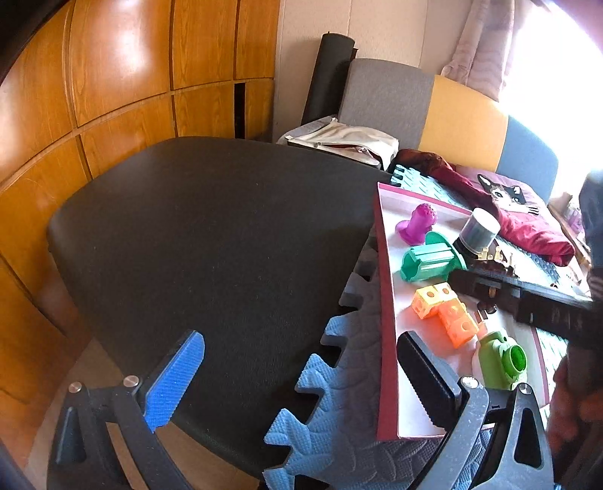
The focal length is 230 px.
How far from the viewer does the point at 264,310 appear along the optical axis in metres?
0.197

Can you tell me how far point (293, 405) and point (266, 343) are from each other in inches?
2.14

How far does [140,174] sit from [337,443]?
0.573 m

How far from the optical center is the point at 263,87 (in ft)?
3.309

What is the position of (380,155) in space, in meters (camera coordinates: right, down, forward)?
(0.210, -0.279, 0.526)

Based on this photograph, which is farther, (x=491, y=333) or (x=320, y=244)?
(x=320, y=244)

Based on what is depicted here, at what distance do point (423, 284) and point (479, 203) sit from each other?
0.310m

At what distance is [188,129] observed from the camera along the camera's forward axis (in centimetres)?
73.5

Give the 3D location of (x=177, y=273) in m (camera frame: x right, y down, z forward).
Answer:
(-0.128, 0.011, 0.219)

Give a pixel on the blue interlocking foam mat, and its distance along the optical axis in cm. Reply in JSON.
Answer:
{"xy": [339, 380], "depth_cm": 14.5}

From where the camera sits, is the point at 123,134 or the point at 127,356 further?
the point at 123,134

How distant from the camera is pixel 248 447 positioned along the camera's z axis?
117 millimetres

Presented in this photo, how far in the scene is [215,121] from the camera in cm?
84.3

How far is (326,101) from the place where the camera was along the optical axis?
0.895 metres

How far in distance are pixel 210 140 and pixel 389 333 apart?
63.4cm

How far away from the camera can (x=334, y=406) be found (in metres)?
0.132

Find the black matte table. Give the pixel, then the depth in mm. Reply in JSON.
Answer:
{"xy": [207, 245], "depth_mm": 251}

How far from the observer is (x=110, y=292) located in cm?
19.3

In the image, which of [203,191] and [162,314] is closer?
[162,314]
